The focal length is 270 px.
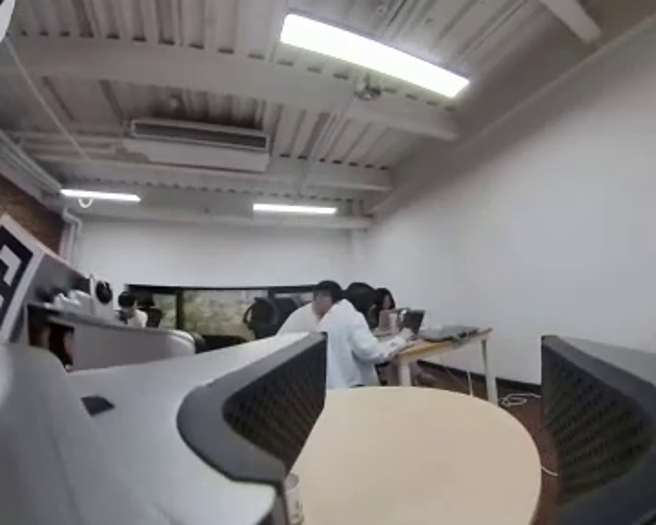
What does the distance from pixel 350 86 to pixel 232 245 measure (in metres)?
3.734

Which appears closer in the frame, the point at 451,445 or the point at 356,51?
the point at 451,445

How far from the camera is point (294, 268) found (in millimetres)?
5485

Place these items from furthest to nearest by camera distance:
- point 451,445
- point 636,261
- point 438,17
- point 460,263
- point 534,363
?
point 460,263
point 534,363
point 438,17
point 636,261
point 451,445

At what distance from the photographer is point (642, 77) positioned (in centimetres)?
73.2

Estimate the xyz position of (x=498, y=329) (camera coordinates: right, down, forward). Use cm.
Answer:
(162.3, 74.6, 241.8)

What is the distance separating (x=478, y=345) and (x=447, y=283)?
2.685 ft

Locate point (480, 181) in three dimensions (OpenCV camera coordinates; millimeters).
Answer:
(1536, -809, 2437)

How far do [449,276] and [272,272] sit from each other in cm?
333.4

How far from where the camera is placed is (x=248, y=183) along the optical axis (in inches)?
184.88

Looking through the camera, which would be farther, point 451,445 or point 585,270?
point 585,270

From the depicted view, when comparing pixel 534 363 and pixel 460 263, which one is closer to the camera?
pixel 534 363

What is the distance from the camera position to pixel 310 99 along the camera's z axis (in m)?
2.141

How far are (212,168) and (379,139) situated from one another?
2.206 meters

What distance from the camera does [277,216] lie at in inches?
199.92

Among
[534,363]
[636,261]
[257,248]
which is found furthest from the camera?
[257,248]

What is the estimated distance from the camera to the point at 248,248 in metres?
5.274

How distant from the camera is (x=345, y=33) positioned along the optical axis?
114.1 centimetres

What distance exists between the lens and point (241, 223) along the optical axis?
499.8 centimetres

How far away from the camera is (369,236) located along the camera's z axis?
525.6 cm

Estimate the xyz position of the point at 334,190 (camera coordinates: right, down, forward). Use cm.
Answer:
(8.1, -132.3, 513.0)

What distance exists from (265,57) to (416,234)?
2.821m

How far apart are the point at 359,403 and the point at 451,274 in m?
2.472
